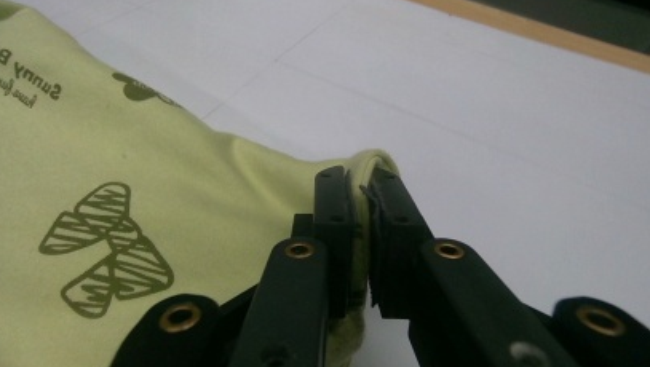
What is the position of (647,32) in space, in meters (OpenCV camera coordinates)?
(1.139, -0.533, 1.220)

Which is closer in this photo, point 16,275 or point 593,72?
point 16,275

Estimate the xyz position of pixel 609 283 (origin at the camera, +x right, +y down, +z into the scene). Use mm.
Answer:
(119, 42, 143)

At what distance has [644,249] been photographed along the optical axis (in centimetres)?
15.7

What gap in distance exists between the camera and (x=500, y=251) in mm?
150

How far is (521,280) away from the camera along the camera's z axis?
0.141 meters

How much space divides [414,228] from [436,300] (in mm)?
17

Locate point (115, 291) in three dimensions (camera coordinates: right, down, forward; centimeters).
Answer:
(-5.9, 3.0, 9.7)

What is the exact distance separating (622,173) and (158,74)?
0.272 metres

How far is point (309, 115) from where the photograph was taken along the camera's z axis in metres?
0.197

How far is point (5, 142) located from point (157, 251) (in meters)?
0.097

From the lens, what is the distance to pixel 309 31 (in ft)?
0.846

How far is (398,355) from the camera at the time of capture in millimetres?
117

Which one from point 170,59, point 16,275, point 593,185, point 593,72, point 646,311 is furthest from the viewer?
point 593,72

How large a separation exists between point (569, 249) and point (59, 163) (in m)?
0.214

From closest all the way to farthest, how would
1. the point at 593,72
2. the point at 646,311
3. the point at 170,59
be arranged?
the point at 646,311
the point at 170,59
the point at 593,72

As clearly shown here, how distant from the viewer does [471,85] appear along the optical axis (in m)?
0.232

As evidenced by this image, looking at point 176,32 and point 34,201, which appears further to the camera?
point 176,32

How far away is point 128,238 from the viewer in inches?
4.16

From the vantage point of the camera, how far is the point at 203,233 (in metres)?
0.107

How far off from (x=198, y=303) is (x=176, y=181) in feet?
0.244

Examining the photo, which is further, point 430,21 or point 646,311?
point 430,21

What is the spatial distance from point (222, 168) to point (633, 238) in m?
0.187
